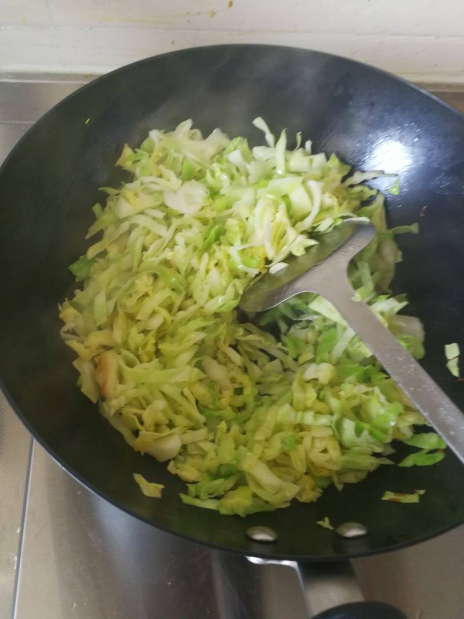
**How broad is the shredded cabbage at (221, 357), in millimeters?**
223 mm

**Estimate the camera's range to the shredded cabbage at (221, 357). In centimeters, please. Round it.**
43 cm

